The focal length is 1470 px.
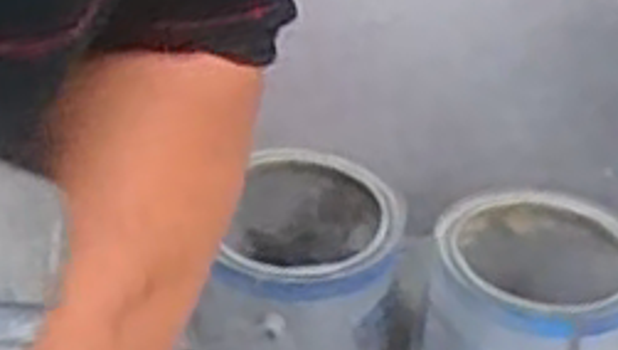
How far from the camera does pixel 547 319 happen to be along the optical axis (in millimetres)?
969

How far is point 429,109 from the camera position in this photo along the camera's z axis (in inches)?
44.95

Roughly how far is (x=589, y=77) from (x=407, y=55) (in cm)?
14.7

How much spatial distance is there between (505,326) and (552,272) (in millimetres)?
138

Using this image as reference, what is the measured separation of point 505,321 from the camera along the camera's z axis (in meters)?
0.983

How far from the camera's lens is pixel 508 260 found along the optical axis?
1.128 meters

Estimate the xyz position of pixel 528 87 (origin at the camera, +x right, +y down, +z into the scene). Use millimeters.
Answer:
(171, -68, 1147)

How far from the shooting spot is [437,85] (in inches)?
44.73

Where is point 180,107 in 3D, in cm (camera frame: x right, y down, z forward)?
(-3.8, -2.0, 43.8)

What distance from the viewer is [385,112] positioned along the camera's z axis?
113.8cm

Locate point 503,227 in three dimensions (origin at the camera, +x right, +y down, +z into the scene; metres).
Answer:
(0.147, 0.040, 1.106)

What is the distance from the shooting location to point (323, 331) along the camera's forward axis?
3.330 ft

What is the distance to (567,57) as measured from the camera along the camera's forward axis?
1135 mm

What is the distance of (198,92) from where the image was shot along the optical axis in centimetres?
44.3
